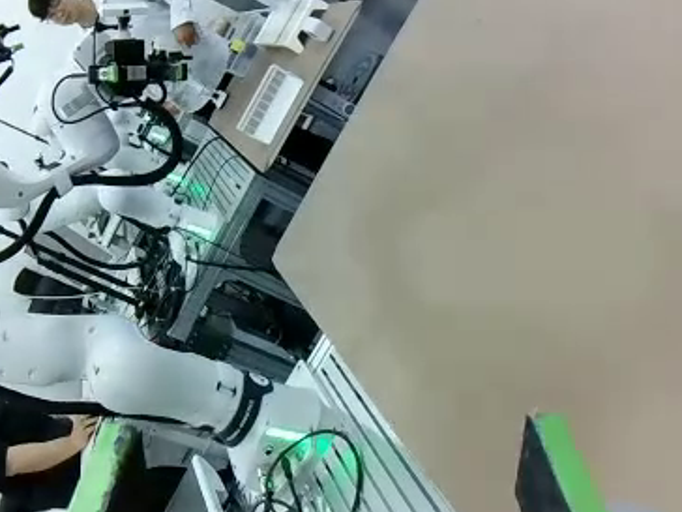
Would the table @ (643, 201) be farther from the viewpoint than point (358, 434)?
nope
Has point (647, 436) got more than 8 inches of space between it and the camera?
yep
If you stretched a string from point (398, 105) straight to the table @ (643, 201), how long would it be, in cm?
about 55.6 centimeters
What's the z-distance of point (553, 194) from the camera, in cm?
about 66.4 centimeters
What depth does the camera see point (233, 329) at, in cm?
about 258.3 centimeters
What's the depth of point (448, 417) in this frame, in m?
about 0.659 meters
